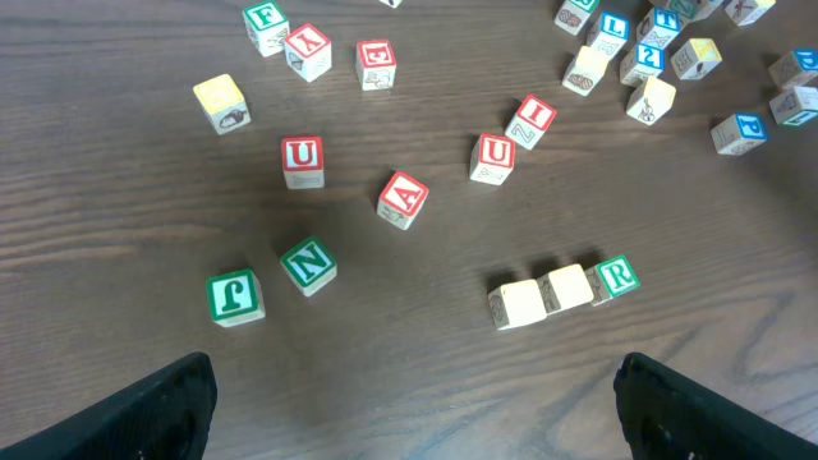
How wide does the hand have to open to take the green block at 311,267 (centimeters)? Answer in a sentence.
The real width of the green block at 311,267 is roughly 3 cm.
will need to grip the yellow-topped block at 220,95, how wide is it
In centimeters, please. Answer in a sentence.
The span of the yellow-topped block at 220,95 from edge to edge is 3 cm.
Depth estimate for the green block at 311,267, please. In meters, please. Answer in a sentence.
The camera sees the green block at 311,267 at a depth of 0.29 m.
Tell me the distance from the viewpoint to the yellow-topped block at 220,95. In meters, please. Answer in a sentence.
Measured from the camera, the yellow-topped block at 220,95 is 0.32 m away.
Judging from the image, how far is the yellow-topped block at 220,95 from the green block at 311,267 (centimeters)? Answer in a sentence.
The distance from the yellow-topped block at 220,95 to the green block at 311,267 is 16 cm.
